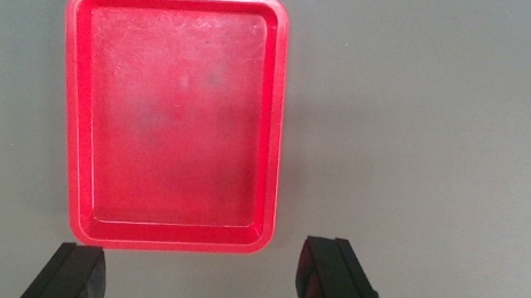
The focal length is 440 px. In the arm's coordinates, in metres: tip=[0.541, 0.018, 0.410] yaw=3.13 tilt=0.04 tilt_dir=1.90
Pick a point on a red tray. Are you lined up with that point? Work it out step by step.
Red tray: at (177, 70)
Spot straight below the gripper: (217, 107)
Error right in the picture ~ -0.050 m
Error up in the picture ~ 0.048 m
Picture right, in the arm's axes = (cos(yaw), sin(yaw)) = (cos(3.13), sin(3.13)) = (-1.000, 0.012)
Picture up, in the arm's axes = (-sin(yaw), cos(yaw)) = (-0.012, -1.000)
Move = error right * picture right + error up * picture up = -0.050 * (-1.000, 0.012) + 0.048 * (-0.012, -1.000) = (0.049, -0.049) m
New position = tip + move = (0.541, 0.018) + (0.049, -0.049) = (0.590, -0.031) m
Length of the move = sqrt(0.049**2 + (-0.049)**2) = 0.069 m
Lined up (within 0.02 m)? 0.069 >= 0.02, so no
